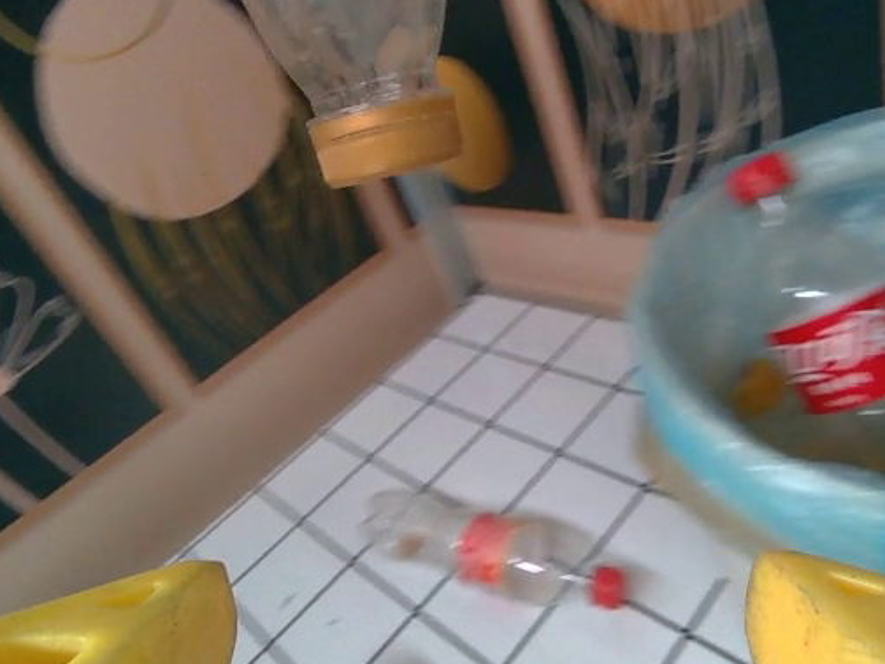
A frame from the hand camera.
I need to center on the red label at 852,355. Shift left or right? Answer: right
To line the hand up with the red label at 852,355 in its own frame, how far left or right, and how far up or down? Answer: 6.7 inches to the right, 3.0 inches down
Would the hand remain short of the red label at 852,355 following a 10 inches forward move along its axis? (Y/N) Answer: N
